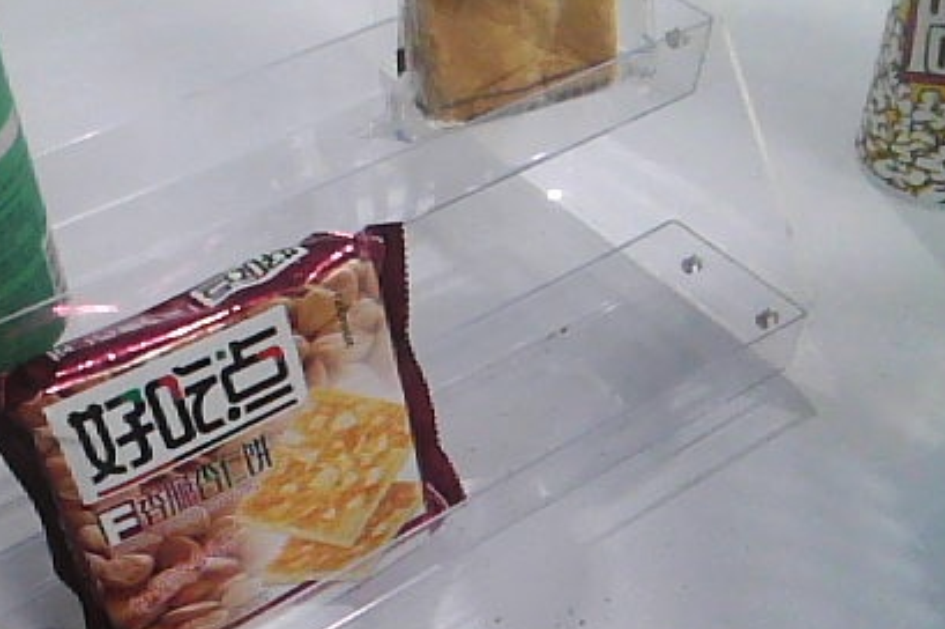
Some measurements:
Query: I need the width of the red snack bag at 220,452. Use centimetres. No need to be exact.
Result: 14 cm or so.
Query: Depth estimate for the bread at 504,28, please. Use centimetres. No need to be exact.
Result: The depth is 41 cm.
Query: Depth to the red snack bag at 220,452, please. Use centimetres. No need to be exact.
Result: The camera is 36 cm from the red snack bag at 220,452.
